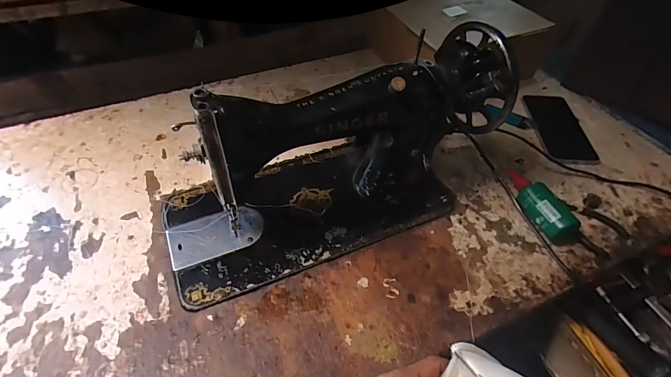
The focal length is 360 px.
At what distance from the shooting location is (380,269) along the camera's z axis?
433mm

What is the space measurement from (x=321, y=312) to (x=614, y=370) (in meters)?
0.39

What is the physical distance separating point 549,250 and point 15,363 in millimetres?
600

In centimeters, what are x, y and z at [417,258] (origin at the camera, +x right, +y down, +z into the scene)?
(10.2, 8.7, 44.4)

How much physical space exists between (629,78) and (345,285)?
1.991 feet

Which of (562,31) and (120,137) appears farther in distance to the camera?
(562,31)

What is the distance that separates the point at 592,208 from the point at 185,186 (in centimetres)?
57.2

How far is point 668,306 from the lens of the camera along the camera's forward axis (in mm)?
508

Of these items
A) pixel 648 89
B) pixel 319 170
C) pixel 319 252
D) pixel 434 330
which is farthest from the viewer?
pixel 648 89

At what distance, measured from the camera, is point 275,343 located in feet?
1.22

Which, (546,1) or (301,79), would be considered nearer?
(301,79)

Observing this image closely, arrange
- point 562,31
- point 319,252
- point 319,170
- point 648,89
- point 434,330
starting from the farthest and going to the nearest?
point 562,31 → point 648,89 → point 319,170 → point 319,252 → point 434,330

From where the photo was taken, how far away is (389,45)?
68.9cm

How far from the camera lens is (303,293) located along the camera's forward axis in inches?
16.14

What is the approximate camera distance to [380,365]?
0.36 m

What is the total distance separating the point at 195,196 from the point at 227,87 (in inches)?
10.44

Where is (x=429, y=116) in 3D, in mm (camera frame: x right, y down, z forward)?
(107, -82, 404)

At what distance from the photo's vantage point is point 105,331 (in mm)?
371

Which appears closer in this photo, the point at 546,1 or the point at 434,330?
the point at 434,330

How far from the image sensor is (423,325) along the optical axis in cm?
38.9

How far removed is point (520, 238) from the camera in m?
0.47

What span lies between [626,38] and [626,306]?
43.7 centimetres

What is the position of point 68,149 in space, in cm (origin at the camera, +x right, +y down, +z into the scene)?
(-41.0, -6.0, 54.8)
